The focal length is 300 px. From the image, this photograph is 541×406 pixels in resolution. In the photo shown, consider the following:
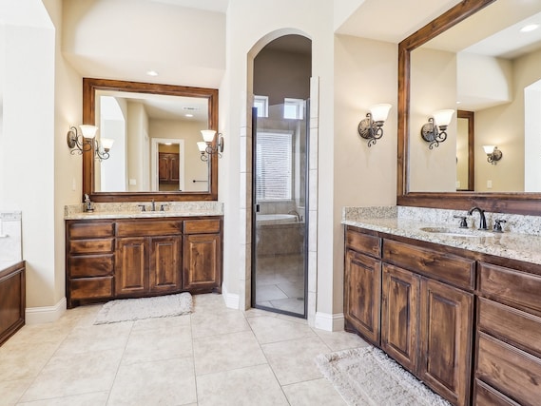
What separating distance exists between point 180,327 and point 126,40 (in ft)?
9.28

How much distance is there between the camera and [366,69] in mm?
2616

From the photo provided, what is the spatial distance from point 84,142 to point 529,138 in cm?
394

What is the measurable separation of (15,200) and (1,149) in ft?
1.75

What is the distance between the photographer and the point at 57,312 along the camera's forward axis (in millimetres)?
2815

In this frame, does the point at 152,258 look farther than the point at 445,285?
Yes

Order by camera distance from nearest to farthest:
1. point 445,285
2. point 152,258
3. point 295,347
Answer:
point 445,285, point 295,347, point 152,258

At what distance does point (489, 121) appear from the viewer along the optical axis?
2.12 m

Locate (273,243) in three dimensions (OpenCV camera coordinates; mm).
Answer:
(29, 405, 3016)

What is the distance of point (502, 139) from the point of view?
6.66 feet

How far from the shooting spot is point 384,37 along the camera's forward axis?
102 inches

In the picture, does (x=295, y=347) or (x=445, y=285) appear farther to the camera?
(x=295, y=347)

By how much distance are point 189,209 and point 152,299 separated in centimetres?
113

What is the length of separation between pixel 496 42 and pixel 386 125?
0.91 m

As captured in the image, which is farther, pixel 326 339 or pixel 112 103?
pixel 112 103

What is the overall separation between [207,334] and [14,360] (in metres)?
1.32

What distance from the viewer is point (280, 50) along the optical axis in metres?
4.16

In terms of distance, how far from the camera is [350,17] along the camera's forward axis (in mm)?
2302

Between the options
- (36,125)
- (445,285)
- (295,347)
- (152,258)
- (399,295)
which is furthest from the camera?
(152,258)

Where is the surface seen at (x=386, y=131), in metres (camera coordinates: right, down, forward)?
(1.03, -0.63, 2.68)

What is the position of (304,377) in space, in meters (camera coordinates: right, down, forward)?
(0.22, 1.11, 1.94)

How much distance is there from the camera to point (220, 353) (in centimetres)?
223

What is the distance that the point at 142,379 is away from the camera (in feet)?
6.29
